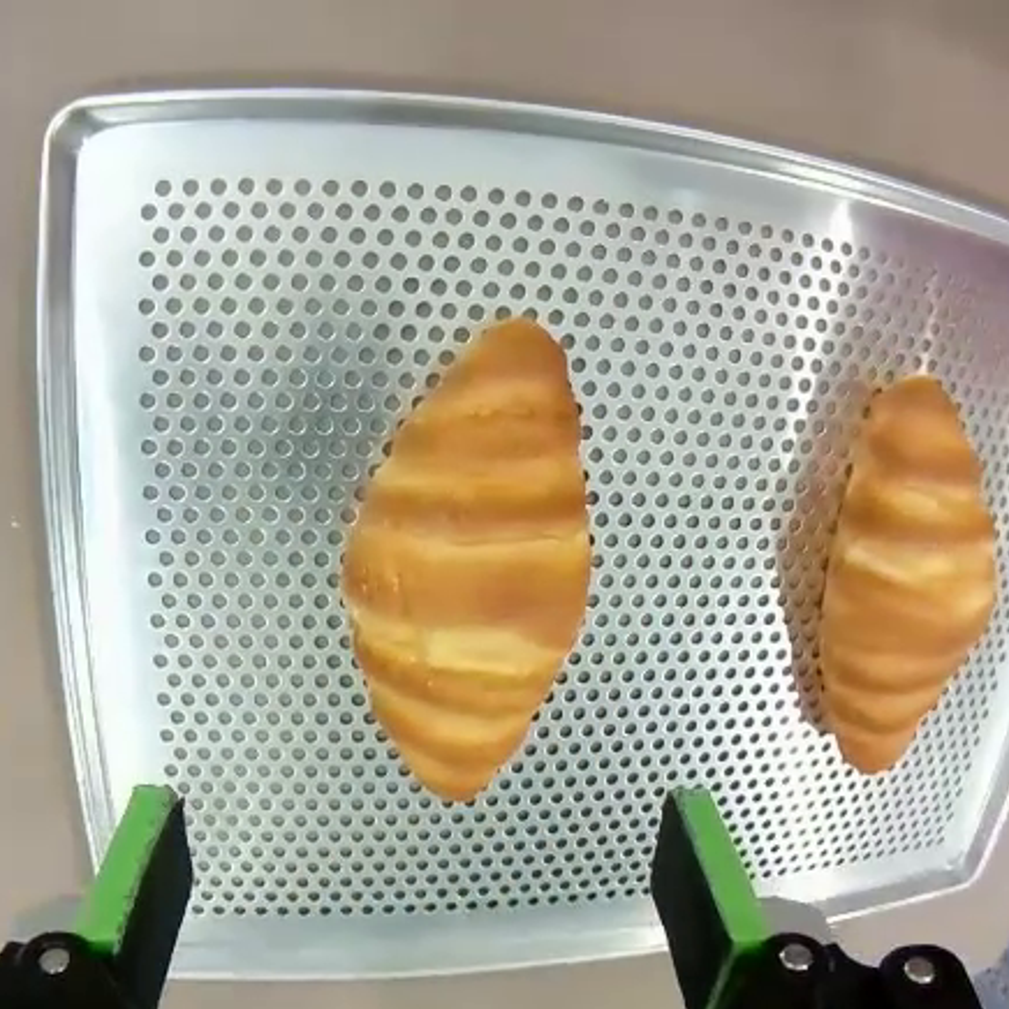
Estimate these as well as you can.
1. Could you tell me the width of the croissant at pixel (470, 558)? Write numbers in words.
seven centimetres
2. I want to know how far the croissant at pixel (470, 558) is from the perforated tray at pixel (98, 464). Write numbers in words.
twelve centimetres
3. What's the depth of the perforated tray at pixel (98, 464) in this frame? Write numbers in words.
twenty-four centimetres
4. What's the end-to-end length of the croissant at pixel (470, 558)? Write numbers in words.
twelve centimetres
